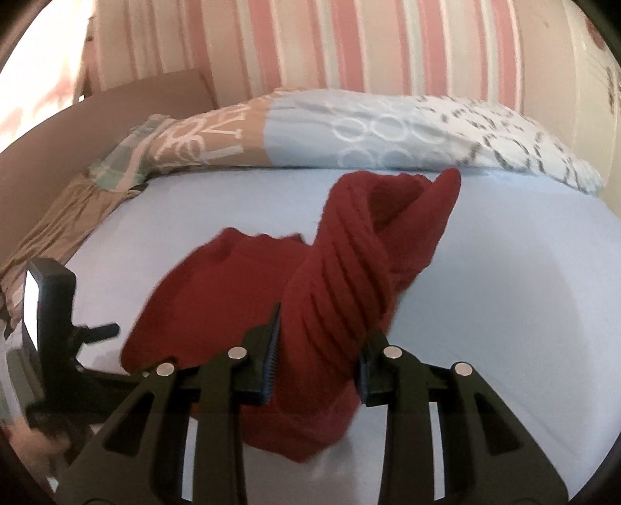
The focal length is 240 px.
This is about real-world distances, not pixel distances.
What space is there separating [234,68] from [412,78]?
3.867 ft

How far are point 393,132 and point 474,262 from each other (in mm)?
382

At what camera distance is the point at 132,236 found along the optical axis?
47.4 centimetres

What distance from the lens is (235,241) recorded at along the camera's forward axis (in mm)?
349

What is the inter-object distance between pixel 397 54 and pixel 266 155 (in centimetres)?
116.3

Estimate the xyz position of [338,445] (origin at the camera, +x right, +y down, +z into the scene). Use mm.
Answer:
(24, 168, 154)

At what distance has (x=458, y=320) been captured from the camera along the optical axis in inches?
9.04

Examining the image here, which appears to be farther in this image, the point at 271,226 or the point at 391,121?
the point at 391,121

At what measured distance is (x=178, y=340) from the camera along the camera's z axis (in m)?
0.226

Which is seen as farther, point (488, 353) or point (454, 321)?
point (454, 321)

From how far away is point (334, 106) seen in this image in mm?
574

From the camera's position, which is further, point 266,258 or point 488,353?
point 266,258

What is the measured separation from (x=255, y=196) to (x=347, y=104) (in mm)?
366

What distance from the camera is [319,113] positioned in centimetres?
57.6

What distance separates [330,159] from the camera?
57.9 cm

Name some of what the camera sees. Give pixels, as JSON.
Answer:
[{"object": "red sweater", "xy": [333, 310]}]

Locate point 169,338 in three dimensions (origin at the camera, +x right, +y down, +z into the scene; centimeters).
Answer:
(-16.1, 10.3, 22.6)

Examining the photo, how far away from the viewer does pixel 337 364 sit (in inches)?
3.04
